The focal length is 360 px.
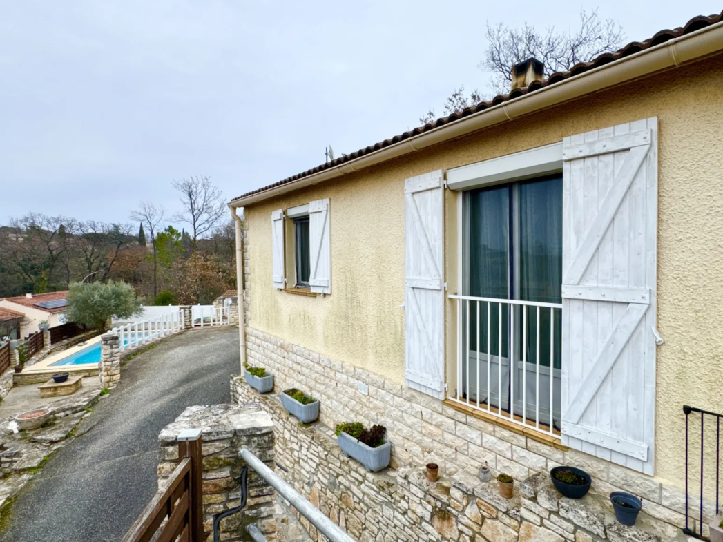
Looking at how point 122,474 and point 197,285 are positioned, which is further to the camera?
point 197,285

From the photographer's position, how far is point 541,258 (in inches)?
125

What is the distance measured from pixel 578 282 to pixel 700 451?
4.15 feet

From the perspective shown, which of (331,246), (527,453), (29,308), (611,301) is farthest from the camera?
(29,308)

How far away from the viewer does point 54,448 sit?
797cm

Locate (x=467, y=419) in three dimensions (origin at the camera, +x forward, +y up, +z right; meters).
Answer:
(3.53, -1.49, 1.08)

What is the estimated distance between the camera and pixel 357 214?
16.4 ft

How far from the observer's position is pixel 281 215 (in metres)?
6.81

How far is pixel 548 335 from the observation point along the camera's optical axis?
3.16 meters

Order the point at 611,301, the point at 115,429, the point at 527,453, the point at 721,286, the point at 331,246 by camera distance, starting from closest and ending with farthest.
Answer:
the point at 721,286, the point at 611,301, the point at 527,453, the point at 331,246, the point at 115,429

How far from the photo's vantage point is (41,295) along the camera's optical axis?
26.9 meters

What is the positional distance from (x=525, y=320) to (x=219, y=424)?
2690mm

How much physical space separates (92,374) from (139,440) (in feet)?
22.5

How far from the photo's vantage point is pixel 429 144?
365 centimetres

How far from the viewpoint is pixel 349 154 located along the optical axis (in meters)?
4.72

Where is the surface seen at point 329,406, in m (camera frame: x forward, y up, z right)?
(5.58, -2.11, -0.49)

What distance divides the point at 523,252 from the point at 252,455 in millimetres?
2842

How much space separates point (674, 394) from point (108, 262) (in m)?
37.8

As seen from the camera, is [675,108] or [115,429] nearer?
[675,108]

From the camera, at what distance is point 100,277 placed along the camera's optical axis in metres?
31.0

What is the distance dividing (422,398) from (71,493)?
658cm

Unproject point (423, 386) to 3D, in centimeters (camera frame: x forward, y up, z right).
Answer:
(394, -129, 70)

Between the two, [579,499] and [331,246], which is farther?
[331,246]
